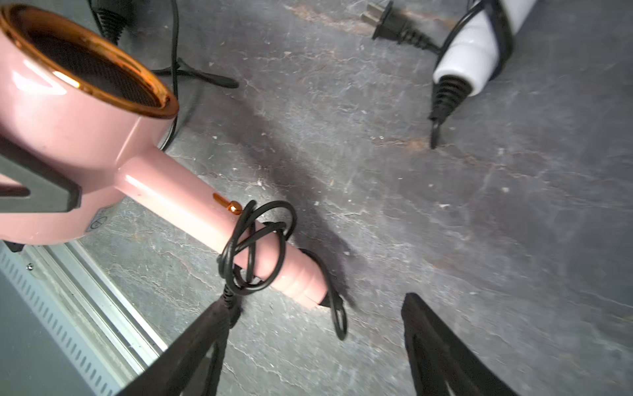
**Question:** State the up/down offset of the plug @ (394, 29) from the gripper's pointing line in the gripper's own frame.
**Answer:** Up 11.8 cm

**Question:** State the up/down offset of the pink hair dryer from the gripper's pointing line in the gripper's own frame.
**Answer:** Up 7.3 cm

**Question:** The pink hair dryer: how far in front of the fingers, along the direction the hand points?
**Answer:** 4.6 cm

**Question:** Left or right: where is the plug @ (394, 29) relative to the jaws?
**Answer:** Right

